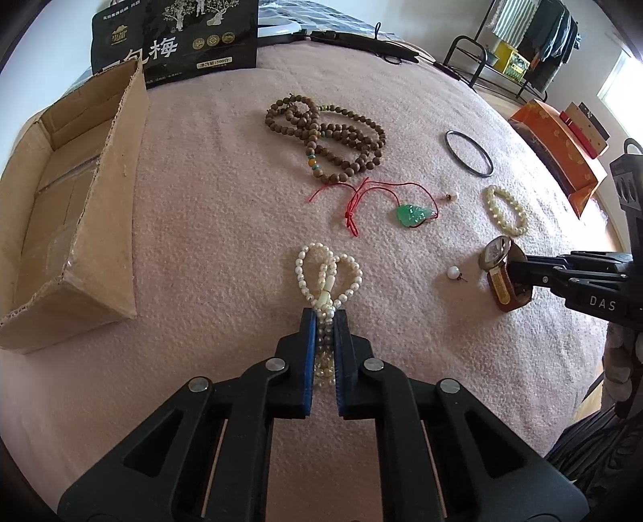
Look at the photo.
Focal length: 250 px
[request] How much distance separates the camera from the surface at (482, 142)?
[A] 0.151 m
[B] 0.417 m
[C] 0.251 m
[reply] [C] 0.251 m
[request] How far is the surface at (303, 292) from me, looking through this camera?
[A] 0.215 m
[B] 0.077 m
[C] 0.129 m
[reply] [C] 0.129 m
[request] Depth check: is the surface at (302, 84) in front of the surface at (355, 422) from the camera's point of view?
[A] Yes
[B] No
[reply] [B] No
[request] The surface at (355, 422) to the surface at (318, 56), how far?
[A] 0.435 m
[B] 1.657 m
[C] 0.849 m
[D] 0.223 m
[reply] [A] 0.435 m
[request] I want to know how far the surface at (345, 94) is from the camera.
[A] 0.236 m
[B] 0.128 m
[reply] [A] 0.236 m
[request] Give the depth of the surface at (461, 94) relative to the camera.
[A] 0.580 m
[B] 0.105 m
[C] 0.329 m
[D] 0.186 m
[reply] [C] 0.329 m
[request] Along the viewing direction, how far away is the surface at (318, 56)?
[A] 0.294 m
[B] 0.177 m
[reply] [A] 0.294 m
